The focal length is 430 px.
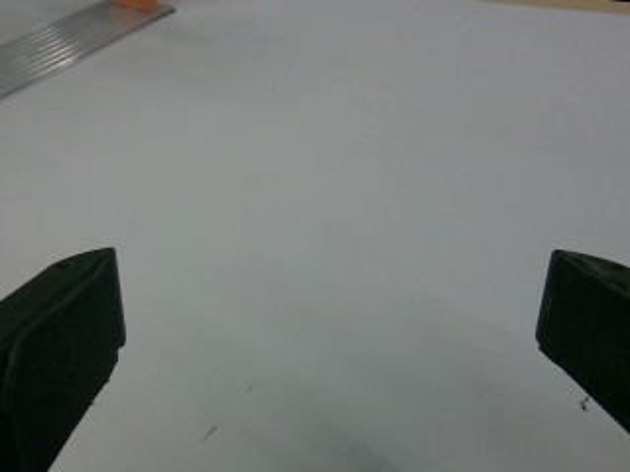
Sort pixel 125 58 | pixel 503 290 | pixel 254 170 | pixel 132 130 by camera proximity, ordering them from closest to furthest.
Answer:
pixel 503 290
pixel 254 170
pixel 132 130
pixel 125 58

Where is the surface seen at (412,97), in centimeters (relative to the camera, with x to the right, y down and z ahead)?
(6.0, -8.6, 26.8)

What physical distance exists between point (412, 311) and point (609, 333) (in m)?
0.096

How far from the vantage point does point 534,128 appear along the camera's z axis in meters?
0.240

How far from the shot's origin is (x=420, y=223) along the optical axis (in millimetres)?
198

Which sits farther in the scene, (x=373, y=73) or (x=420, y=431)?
(x=373, y=73)

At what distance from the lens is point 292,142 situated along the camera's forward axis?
0.244m

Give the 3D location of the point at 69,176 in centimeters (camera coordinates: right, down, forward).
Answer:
(-13.9, -3.4, 23.4)

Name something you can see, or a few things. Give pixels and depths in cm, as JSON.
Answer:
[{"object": "tray", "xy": [0, 67], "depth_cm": 33.0}]

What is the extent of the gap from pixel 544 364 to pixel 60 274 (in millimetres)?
151

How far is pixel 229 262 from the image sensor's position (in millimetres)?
188

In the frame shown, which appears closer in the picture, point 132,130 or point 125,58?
point 132,130

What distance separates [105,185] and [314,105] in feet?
0.436

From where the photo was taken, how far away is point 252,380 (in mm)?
151

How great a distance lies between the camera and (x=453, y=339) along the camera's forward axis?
159 mm

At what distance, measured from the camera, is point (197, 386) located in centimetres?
15.0

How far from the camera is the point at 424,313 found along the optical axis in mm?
167

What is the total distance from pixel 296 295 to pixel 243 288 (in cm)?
2.3
